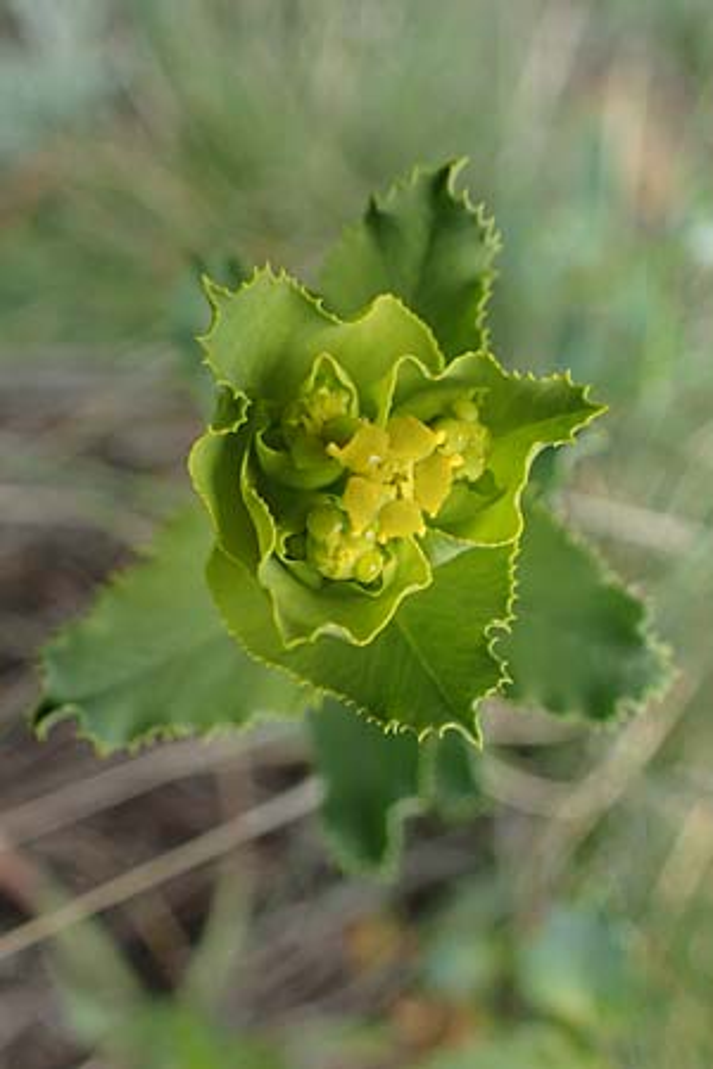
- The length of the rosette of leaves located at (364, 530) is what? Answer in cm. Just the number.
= 4.4
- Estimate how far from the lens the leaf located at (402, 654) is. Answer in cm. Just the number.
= 14.6
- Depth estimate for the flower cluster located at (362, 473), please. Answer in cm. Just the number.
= 14.3
